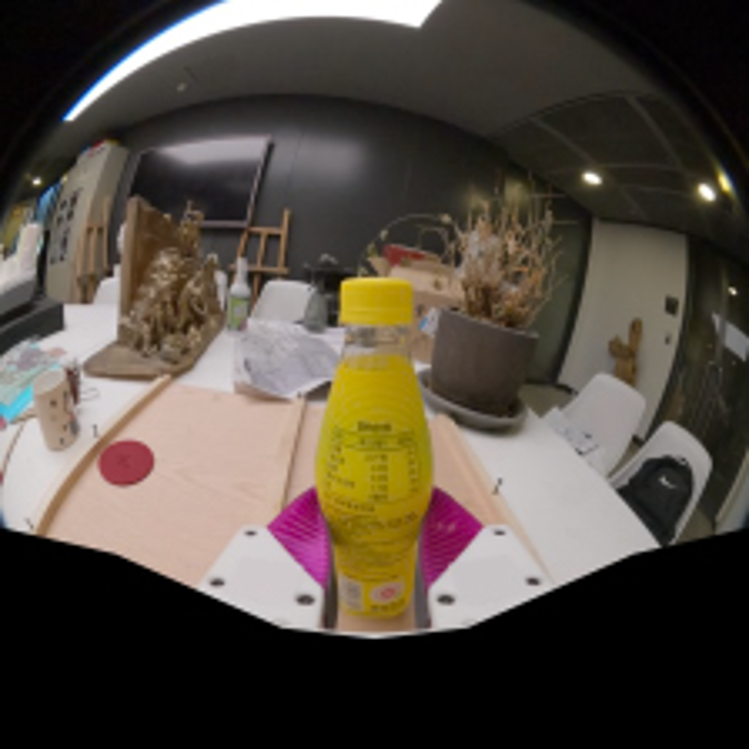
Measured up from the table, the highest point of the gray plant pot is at 0.19 metres.
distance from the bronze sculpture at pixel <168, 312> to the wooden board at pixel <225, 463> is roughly 0.42 metres
